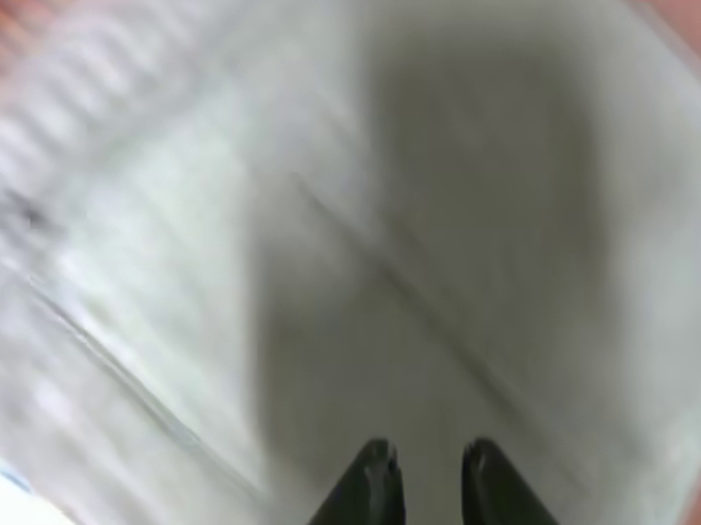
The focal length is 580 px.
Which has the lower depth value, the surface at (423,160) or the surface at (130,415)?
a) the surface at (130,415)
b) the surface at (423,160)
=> a
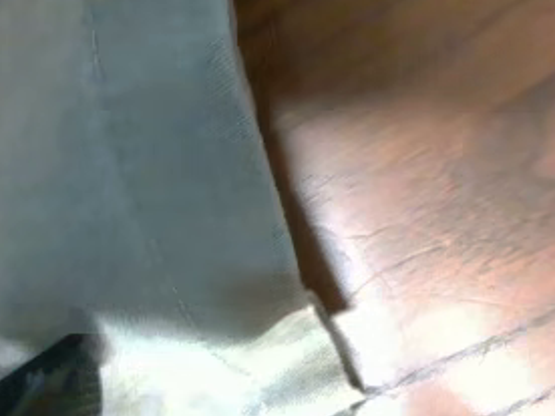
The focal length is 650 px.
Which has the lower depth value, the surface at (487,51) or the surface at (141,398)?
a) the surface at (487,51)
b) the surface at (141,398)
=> a
